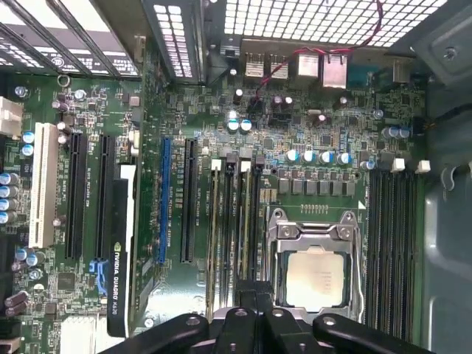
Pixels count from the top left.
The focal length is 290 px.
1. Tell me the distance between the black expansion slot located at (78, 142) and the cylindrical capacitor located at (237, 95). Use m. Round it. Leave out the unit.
0.12
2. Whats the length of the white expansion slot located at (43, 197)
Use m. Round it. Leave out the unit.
0.08
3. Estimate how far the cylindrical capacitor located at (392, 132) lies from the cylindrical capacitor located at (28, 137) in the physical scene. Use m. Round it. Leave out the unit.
0.27
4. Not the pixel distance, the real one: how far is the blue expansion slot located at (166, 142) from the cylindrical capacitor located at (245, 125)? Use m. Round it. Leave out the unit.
0.06
